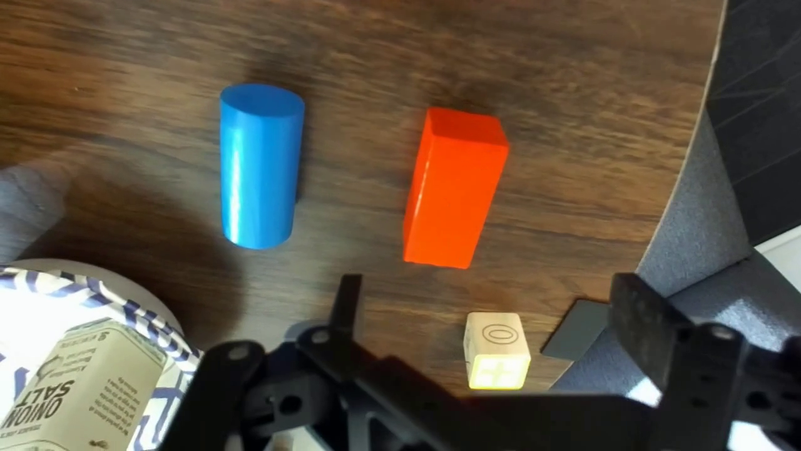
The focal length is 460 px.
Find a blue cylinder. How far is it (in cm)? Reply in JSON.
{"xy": [263, 110], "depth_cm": 16.1}
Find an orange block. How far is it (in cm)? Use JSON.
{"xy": [463, 152], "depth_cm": 16.3}
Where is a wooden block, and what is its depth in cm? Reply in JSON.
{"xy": [496, 346], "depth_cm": 24.0}
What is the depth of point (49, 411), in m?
0.206
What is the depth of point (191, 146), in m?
0.194
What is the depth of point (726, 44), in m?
1.216
